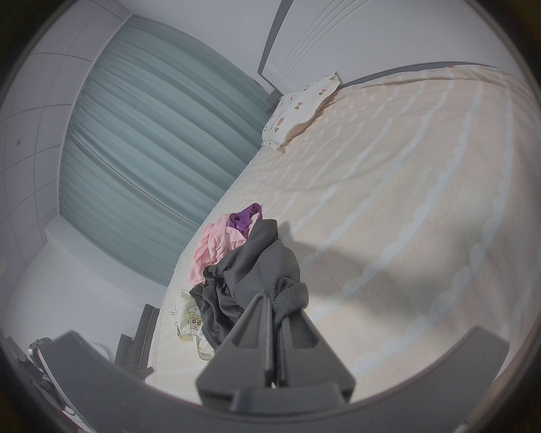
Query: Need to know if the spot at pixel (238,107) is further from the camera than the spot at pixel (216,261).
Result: Yes
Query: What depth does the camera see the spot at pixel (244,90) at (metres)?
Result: 1.18 metres
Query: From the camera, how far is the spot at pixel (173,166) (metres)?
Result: 1.38 metres
